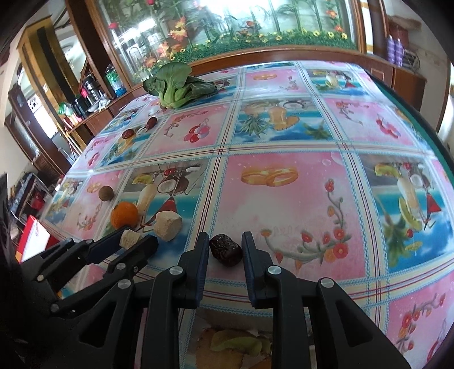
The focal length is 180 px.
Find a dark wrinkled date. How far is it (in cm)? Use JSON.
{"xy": [226, 250], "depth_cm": 11.4}
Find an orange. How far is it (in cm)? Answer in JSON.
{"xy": [125, 214], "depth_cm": 15.7}
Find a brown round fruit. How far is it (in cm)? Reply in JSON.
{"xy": [106, 194], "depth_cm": 20.0}
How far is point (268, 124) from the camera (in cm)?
21.3
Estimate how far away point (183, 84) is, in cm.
29.6
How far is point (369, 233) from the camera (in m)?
0.100
